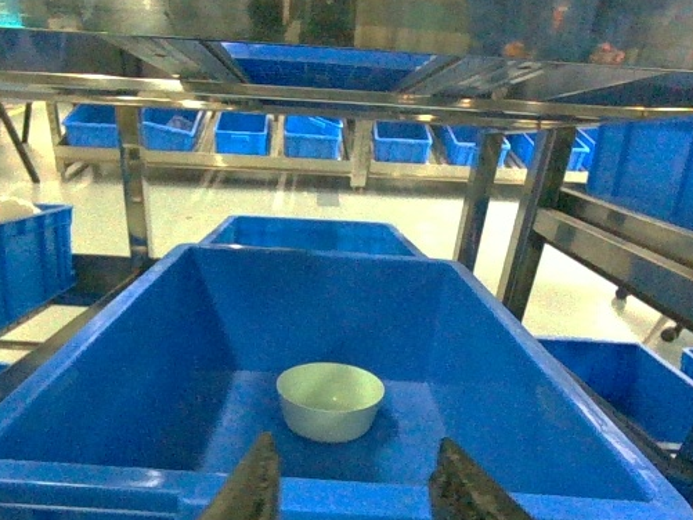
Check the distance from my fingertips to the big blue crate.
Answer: ~19.5 centimeters
